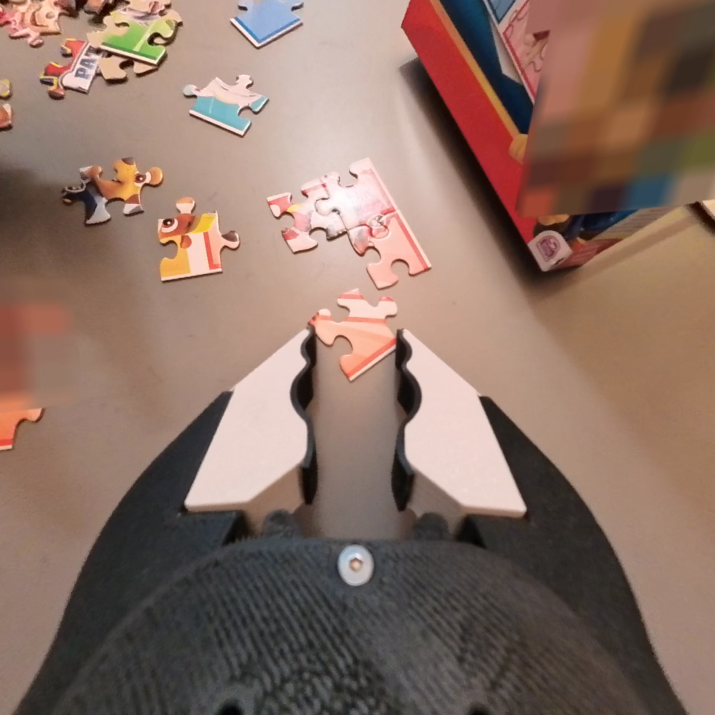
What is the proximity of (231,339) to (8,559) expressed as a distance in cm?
13.3

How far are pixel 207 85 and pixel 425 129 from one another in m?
0.144

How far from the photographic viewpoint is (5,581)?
0.423 ft

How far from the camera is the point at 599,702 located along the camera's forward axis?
3.7cm

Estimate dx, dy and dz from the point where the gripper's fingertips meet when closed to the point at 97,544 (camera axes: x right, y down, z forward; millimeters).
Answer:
(-49, 49, -97)

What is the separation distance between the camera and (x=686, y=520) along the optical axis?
0.448 ft

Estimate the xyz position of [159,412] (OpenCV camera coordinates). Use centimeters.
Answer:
(-9.6, 2.7, 14.6)

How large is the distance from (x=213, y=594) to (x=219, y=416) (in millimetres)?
46

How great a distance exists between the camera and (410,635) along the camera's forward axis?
0.043 m

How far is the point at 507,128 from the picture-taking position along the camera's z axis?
0.144 meters

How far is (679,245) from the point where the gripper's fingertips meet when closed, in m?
0.189

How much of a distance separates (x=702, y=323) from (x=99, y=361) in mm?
313

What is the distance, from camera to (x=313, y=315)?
0.159m

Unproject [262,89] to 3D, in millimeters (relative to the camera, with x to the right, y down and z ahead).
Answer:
(-61, -173, 194)

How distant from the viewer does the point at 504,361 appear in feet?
0.503

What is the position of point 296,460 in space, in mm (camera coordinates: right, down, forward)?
(-15, 24, 72)

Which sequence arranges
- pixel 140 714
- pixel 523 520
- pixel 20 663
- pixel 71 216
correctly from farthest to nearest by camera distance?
pixel 71 216, pixel 20 663, pixel 523 520, pixel 140 714

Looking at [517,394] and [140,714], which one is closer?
[140,714]

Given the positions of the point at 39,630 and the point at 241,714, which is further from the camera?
the point at 39,630

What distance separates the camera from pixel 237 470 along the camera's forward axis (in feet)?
0.227

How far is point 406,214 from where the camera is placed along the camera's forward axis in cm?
17.3

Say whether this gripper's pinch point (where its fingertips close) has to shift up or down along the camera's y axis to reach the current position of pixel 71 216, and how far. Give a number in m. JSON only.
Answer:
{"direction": "up", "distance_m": 0.066}

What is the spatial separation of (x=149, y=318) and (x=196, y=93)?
5.95 inches

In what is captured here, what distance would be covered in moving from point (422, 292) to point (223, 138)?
0.511 feet

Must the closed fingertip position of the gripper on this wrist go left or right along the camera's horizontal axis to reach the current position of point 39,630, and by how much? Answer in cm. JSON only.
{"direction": "left", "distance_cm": 13.3}

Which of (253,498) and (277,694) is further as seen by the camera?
(253,498)

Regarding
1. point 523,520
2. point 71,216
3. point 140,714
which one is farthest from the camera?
point 71,216
